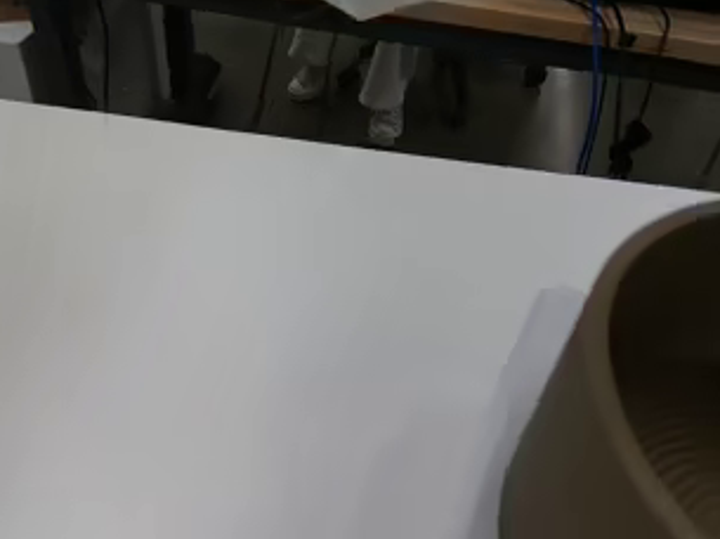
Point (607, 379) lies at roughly 187 mm from the camera.
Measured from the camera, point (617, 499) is 178 mm away.
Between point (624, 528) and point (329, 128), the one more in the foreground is point (624, 528).
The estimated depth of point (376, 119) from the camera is 1781 mm.
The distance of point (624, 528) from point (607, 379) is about 36 mm.
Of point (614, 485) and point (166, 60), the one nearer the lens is point (614, 485).
